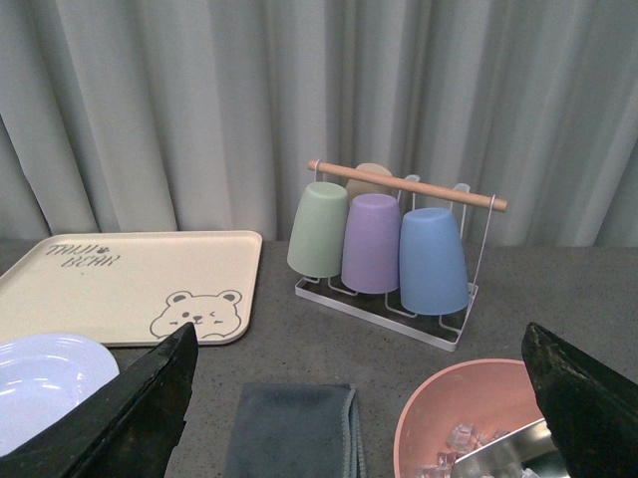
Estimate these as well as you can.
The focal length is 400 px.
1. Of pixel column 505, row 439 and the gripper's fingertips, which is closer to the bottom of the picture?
Pixel column 505, row 439 is nearer the bottom of the picture than the gripper's fingertips.
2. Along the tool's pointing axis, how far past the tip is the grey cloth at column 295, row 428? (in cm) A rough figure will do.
Approx. 16 centimeters.
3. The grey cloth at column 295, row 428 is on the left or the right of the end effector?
From what I can see, left.
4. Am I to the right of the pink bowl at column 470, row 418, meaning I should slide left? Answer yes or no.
no
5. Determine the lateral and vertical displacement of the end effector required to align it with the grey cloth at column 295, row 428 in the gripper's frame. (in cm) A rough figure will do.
Move the gripper 3 centimeters to the left and 28 centimeters down.
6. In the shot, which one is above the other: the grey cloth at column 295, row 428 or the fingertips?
The fingertips appear above the grey cloth at column 295, row 428 in the shot.
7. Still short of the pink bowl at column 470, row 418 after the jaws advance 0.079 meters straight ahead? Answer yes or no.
yes
